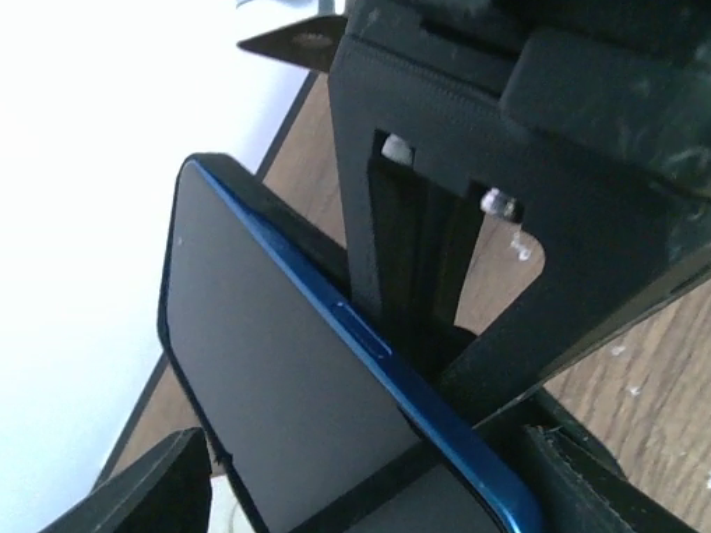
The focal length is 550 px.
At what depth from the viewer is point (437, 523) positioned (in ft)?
0.287

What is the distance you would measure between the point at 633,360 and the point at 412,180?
0.253 meters

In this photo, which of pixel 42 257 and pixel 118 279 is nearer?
pixel 42 257

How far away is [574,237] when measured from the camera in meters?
0.067

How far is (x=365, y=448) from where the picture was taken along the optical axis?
0.333ft

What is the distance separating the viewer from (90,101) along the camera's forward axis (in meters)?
0.450

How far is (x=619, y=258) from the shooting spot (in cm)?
6.3

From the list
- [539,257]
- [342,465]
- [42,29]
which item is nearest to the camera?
[342,465]

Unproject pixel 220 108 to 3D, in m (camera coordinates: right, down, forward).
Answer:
(-0.132, -0.155, 0.533)

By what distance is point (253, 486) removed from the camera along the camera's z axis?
0.142 meters

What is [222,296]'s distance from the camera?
147 millimetres

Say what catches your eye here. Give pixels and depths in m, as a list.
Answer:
- phone (312,399): 0.115 m

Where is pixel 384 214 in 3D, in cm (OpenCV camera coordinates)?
(0.5, -1.0, 10.0)

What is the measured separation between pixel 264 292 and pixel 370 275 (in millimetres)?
33

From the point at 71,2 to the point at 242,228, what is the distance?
39.4 centimetres

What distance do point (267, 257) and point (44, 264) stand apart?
419 mm

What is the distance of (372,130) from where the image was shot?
0.296ft

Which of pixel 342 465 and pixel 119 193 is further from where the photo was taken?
pixel 119 193
